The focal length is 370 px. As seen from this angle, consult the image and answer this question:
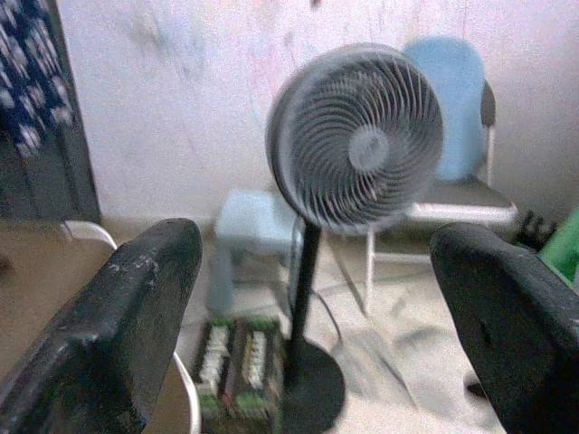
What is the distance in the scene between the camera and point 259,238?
1015mm

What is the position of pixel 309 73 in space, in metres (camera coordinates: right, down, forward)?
(0.022, -0.185, 0.476)

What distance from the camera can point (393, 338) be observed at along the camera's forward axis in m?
1.077

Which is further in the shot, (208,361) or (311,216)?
(208,361)

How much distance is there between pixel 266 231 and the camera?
3.405ft

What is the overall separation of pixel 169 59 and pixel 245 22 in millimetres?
257

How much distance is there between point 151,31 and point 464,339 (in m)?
1.233

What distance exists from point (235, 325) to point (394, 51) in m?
0.673

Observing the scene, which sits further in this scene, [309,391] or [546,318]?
[309,391]

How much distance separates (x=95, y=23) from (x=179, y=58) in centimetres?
24.2

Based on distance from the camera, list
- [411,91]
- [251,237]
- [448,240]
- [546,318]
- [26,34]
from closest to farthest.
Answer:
[546,318], [448,240], [411,91], [26,34], [251,237]

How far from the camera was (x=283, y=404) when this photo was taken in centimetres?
86.4

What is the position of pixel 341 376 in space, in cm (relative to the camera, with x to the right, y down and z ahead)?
(12.4, 41.0, 93.5)

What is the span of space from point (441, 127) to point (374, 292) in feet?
2.563

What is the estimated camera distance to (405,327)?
111.4 centimetres

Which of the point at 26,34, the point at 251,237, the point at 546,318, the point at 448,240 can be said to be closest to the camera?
the point at 546,318

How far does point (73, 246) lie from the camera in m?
0.225

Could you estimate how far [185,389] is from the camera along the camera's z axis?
29.8cm

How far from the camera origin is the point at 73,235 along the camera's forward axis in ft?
0.765

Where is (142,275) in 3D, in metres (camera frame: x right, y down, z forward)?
(-0.027, 0.010, 0.065)

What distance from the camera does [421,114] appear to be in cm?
54.6

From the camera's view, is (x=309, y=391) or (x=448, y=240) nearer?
(x=448, y=240)
